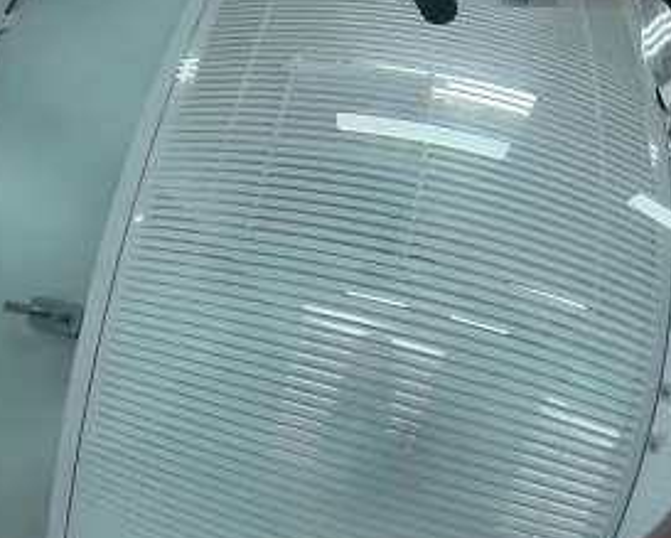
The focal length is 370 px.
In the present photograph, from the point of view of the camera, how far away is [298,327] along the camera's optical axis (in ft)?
2.192

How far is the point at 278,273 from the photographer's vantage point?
2.284 ft

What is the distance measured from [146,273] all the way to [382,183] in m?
0.494

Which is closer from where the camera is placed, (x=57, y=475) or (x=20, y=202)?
(x=57, y=475)

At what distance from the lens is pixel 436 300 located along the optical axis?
687mm

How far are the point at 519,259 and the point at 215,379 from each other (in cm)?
60.9

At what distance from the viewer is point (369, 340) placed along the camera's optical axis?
664 mm

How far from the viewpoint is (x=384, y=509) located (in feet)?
1.886

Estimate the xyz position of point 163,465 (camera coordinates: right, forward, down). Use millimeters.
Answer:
(-318, 580, 368)

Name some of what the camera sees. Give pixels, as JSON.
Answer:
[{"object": "glass door", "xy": [11, 318]}]

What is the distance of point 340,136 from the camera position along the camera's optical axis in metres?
0.782

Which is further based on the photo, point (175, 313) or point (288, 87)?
point (288, 87)

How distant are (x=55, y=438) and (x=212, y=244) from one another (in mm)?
560

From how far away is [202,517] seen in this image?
0.555 m

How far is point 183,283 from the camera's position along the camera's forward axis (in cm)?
68.6

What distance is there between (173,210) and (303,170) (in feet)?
0.893

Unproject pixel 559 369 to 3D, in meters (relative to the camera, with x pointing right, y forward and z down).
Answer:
(0.416, 0.655, 0.158)

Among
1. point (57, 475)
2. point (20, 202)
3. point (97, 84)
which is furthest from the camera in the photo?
point (97, 84)
